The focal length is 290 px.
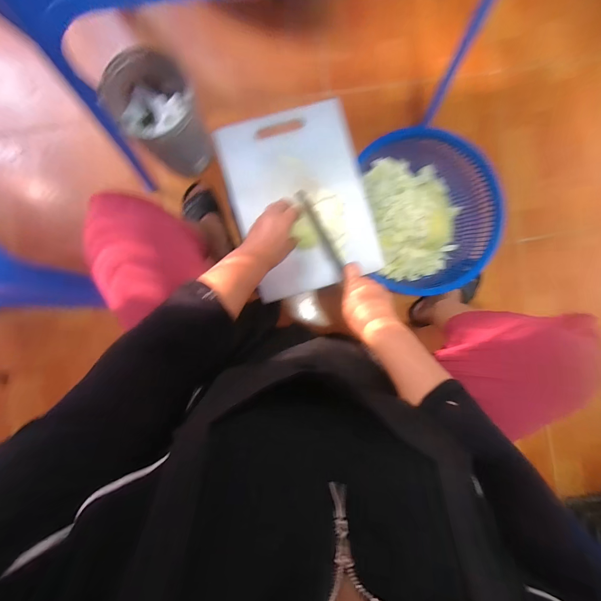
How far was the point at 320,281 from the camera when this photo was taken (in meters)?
0.577

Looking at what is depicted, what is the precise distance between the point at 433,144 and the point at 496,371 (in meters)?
0.598

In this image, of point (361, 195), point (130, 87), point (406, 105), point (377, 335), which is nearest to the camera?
point (377, 335)

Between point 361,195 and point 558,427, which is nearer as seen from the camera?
point 361,195

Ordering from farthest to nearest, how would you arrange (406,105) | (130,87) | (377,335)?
(406,105) > (130,87) > (377,335)

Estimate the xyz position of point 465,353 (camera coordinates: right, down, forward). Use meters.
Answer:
(0.269, 0.086, 0.469)

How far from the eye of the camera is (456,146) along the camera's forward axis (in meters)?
0.740

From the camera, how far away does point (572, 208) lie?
0.854 m

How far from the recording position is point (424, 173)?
78.4 cm

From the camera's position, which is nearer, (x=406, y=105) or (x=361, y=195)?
(x=361, y=195)

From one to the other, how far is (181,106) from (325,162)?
0.365m

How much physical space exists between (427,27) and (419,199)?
521 millimetres

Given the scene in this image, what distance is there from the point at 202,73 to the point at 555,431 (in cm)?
144.2

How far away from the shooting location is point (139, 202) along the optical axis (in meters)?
0.396

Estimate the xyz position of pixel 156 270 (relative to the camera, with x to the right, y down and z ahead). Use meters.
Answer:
(-0.193, -0.040, 0.387)

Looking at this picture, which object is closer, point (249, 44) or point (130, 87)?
point (130, 87)

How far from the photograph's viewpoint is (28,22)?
39.9cm

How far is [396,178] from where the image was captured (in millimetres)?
747

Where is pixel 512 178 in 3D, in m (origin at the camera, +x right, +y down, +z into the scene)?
(0.644, -0.370, 0.875)

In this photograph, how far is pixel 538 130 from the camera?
838 millimetres

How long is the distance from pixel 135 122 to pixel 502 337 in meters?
0.842

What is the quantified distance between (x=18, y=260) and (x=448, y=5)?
139.3 centimetres

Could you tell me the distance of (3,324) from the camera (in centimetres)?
77.0
